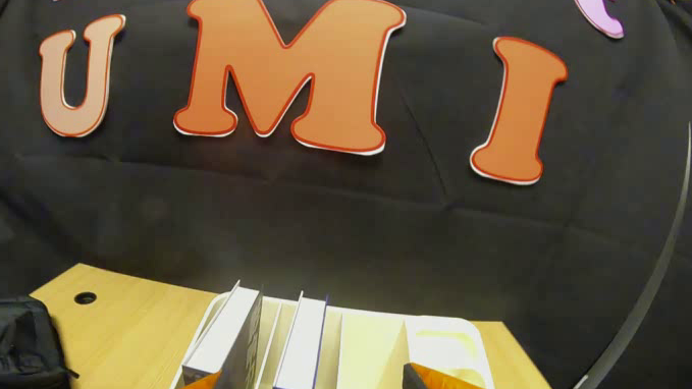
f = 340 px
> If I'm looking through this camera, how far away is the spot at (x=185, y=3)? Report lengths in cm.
43.7 cm
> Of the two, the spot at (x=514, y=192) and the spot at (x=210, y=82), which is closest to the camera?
The spot at (x=210, y=82)
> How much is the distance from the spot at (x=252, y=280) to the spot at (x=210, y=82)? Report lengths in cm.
44.3 cm
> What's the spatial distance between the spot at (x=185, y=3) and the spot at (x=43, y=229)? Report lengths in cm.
73.3 cm
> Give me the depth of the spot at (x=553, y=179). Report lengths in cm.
55.0 cm
